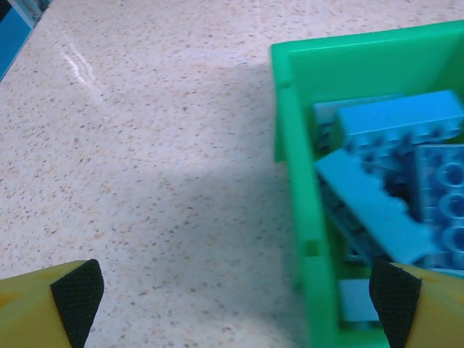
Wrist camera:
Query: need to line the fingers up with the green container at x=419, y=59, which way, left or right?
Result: Pretty sure it's right.
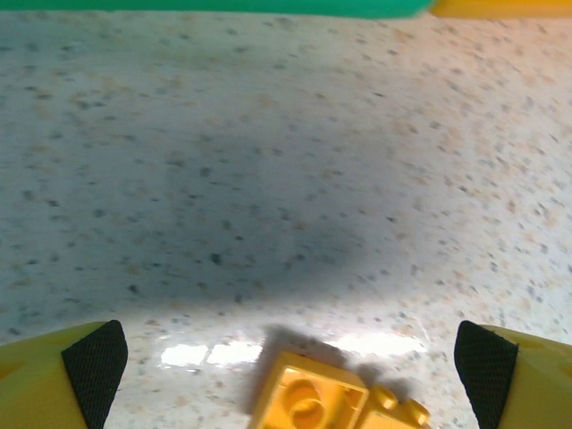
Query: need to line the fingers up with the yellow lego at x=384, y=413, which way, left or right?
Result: Pretty sure it's right.
